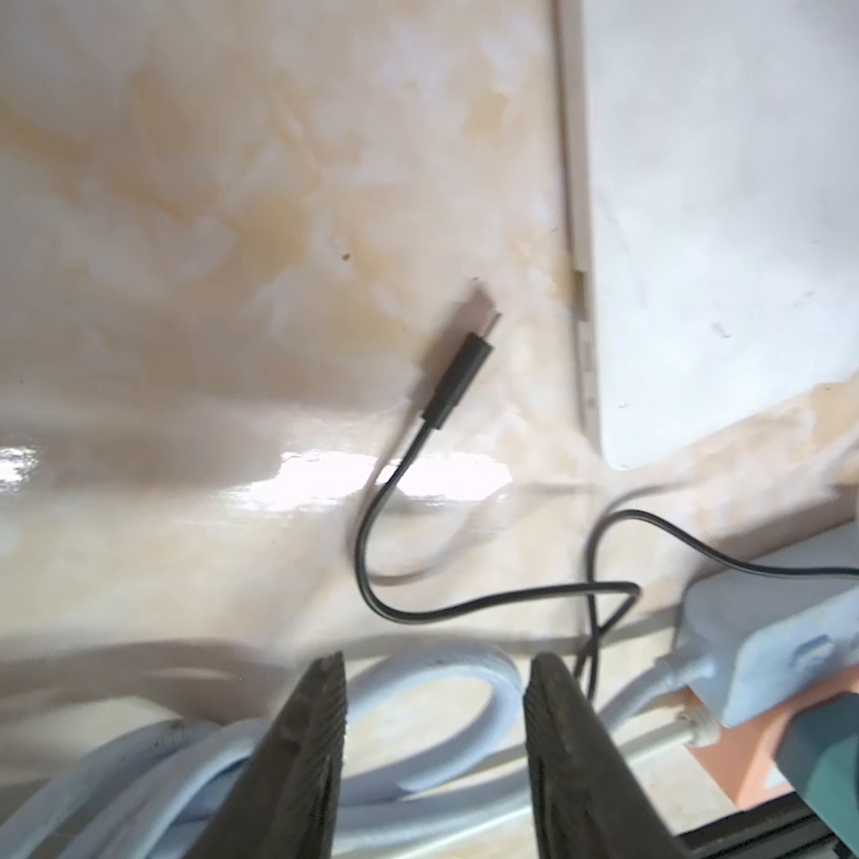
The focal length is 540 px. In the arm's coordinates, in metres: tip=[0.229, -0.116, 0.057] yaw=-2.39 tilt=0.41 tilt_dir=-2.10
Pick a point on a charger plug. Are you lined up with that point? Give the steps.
Charger plug: pixel (465, 365)
Going straight down, the gripper lands at: (356, 546)
Gap right in the picture ≈ 0.027 m
Gap up in the picture ≈ 0.042 m
Picture right, in the arm's axes = (cos(yaw), sin(yaw)) = (cos(-2.39), sin(-2.39)) = (-0.731, -0.683)
Picture up, in the arm's axes = (-sin(yaw), cos(yaw)) = (0.683, -0.731)
Move = gap right * picture right + gap up * picture up = 0.027 * (-0.731, -0.683) + 0.042 * (0.683, -0.731) = (0.009, -0.049) m
Goal = tip + move = (0.229, -0.116) + (0.009, -0.049) = (0.238, -0.165) m
Distance to move = sqrt(0.009^2 + (-0.049)^2) = 0.050 m
Lined up (within 0.02 m)? 0.050 >= 0.02, so no
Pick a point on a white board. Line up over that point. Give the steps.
White board: pixel (823, 172)
Going straight down, the gripper lands at: (356, 546)
Gap right in the picture ≈ 0.123 m
Gap up in the picture ≈ 0.081 m
Picture right, in the arm's axes = (cos(yaw), sin(yaw)) = (cos(-2.39), sin(-2.39)) = (-0.731, -0.683)
Picture up, in the arm's axes = (-sin(yaw), cos(yaw)) = (0.683, -0.731)
Move = gap right * picture right + gap up * picture up = 0.123 * (-0.731, -0.683) + 0.081 * (0.683, -0.731) = (-0.035, -0.143) m
Goal = tip + move = (0.229, -0.116) + (-0.035, -0.143) = (0.194, -0.259) m
Distance to move = sqrt((-0.035)^2 + (-0.143)^2) = 0.147 m
Lined up before moving (within 0.02 m)? 0.147 >= 0.02, so no
